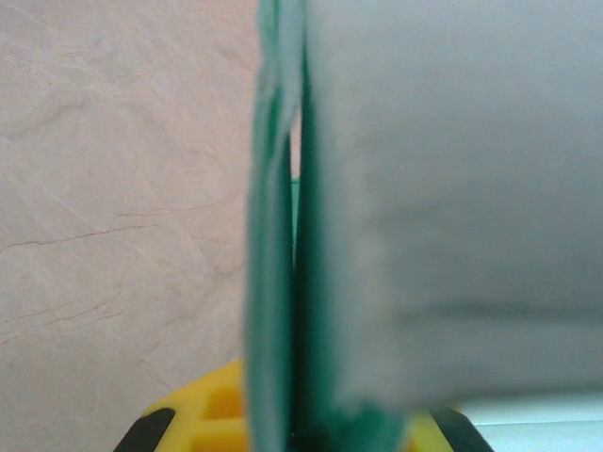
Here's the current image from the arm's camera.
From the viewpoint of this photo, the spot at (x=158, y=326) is 17 cm away.
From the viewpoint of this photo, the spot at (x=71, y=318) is 15 cm away.
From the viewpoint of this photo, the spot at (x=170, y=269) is 19 cm away.
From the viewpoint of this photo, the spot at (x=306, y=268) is 7 cm away.
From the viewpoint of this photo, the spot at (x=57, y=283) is 15 cm away.
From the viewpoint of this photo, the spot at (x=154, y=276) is 18 cm away.
